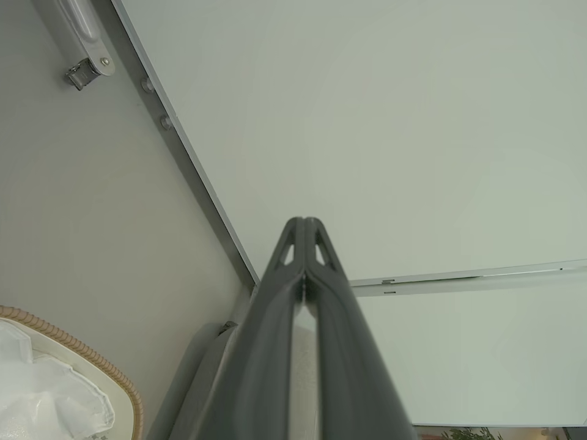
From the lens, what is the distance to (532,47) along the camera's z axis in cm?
48.1

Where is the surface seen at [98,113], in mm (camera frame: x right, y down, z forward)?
(-383, -208, 572)

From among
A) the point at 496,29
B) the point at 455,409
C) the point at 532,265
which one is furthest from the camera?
the point at 455,409

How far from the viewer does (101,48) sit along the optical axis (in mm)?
502

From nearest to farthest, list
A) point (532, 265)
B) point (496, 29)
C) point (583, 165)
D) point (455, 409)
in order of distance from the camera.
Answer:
point (496, 29)
point (583, 165)
point (532, 265)
point (455, 409)

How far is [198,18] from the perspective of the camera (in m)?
0.551

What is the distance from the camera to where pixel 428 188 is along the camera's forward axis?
0.678 meters

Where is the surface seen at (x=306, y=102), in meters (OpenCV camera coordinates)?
(0.026, -0.243, 0.613)

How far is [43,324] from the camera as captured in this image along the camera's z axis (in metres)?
0.309

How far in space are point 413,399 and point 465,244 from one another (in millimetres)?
805

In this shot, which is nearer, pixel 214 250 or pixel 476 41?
pixel 476 41

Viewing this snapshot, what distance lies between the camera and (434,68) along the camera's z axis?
53.2 centimetres

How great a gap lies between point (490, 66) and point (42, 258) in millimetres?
809

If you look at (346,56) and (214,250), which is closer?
(346,56)

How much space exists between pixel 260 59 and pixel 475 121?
17.24 inches

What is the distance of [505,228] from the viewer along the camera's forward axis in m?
0.702

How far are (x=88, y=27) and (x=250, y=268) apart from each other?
2.268 feet

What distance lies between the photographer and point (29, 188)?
0.441m

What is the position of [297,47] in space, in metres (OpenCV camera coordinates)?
(0.008, -0.327, 0.555)

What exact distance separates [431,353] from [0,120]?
1.236m

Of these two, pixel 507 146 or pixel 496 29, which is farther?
pixel 507 146

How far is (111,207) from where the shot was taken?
0.577 metres

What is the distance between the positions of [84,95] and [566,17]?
85.0 centimetres
